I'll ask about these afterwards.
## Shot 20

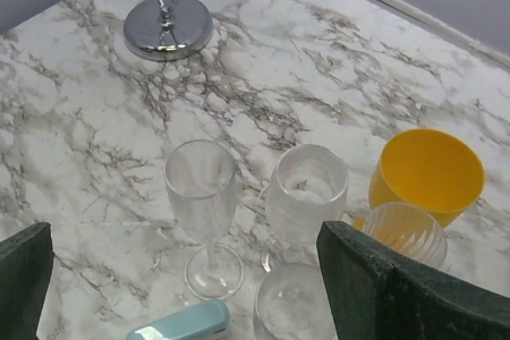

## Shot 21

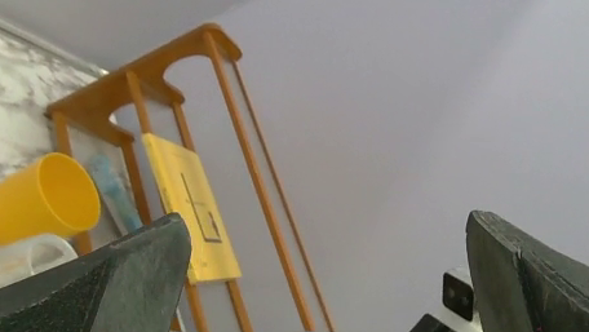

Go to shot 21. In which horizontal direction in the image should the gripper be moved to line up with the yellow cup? Left
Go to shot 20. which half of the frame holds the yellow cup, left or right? Right
